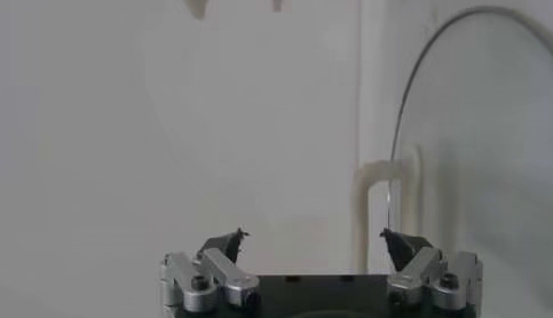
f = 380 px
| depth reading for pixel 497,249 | 20.7 cm |
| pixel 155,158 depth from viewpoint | 61.8 cm |
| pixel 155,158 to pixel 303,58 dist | 29.1 cm |
